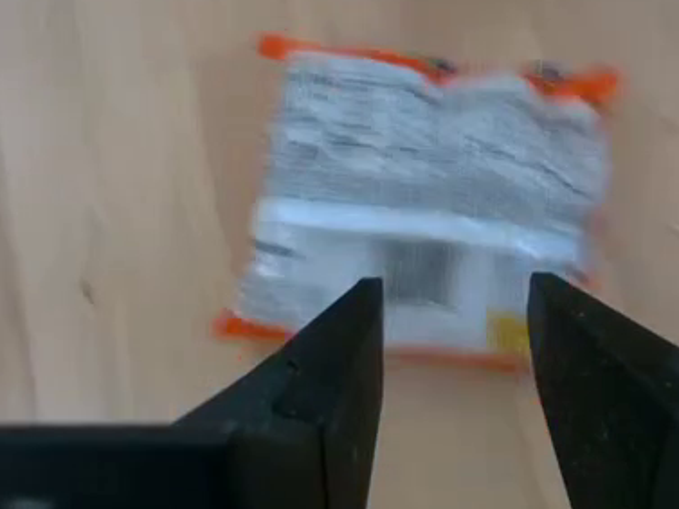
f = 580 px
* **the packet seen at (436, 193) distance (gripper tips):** 9 centimetres
